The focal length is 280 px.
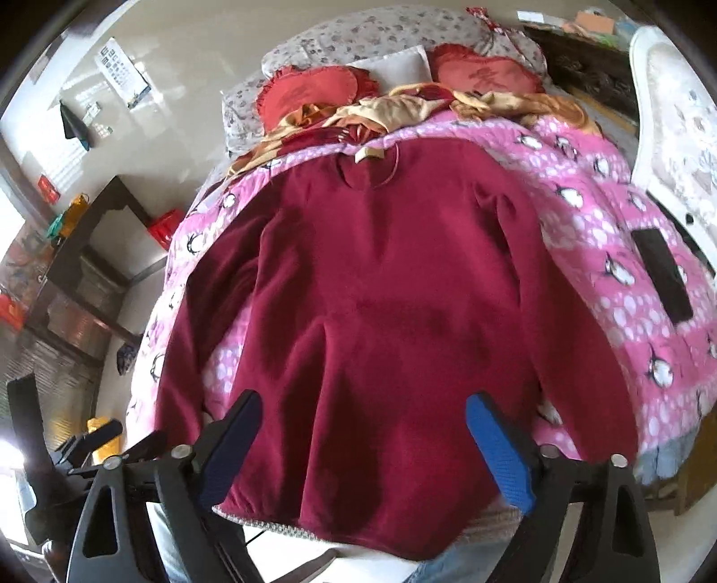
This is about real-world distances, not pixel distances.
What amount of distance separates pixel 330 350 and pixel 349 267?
0.12 metres

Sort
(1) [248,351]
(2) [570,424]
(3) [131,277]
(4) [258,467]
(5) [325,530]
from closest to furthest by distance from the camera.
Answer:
(2) [570,424] < (5) [325,530] < (4) [258,467] < (1) [248,351] < (3) [131,277]

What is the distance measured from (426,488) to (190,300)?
36.5 centimetres

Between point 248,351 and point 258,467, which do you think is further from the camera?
point 248,351

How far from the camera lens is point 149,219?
1356mm

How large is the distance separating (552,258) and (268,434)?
368 mm

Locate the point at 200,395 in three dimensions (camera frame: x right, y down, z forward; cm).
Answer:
(-20.6, 10.0, 30.4)

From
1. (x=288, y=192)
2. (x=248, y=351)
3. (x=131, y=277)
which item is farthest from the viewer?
(x=131, y=277)

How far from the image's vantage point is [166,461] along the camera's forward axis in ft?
0.21

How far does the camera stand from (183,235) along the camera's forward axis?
491mm

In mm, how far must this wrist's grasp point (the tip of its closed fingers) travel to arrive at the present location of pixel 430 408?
113

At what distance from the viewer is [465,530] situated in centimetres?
16.5

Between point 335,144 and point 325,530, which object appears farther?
point 335,144

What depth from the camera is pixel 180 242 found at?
1.615ft

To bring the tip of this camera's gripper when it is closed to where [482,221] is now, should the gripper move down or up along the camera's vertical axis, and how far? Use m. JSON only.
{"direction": "up", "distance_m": 0.144}

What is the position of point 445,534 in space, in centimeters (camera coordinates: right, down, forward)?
(6.0, 15.3, 14.4)

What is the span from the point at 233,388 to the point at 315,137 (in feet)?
1.55

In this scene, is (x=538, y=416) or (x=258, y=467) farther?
(x=258, y=467)

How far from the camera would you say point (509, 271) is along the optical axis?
24.3cm

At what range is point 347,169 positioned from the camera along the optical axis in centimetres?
38.1

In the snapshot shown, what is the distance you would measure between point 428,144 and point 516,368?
12.80 inches

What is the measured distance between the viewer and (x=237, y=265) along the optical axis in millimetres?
374

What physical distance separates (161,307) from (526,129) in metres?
0.76

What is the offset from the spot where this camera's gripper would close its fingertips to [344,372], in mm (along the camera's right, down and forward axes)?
(-15, 13, 118)

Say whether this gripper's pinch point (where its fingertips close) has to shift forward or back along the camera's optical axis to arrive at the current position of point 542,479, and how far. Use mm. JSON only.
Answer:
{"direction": "back", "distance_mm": 72}

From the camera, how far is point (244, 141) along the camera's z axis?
2.800 feet

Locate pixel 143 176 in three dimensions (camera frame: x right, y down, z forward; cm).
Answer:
(-130.7, -85.4, 110.9)
